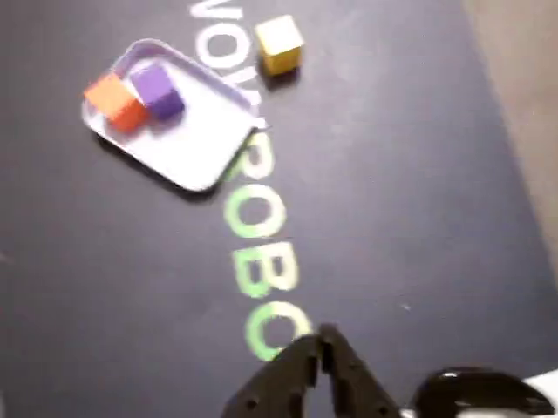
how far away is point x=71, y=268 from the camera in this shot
~8.1 inches
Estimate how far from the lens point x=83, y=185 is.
~8.3 inches
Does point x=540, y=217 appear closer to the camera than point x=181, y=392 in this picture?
no
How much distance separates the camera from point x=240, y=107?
~8.9 inches
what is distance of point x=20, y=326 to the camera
~7.8 inches
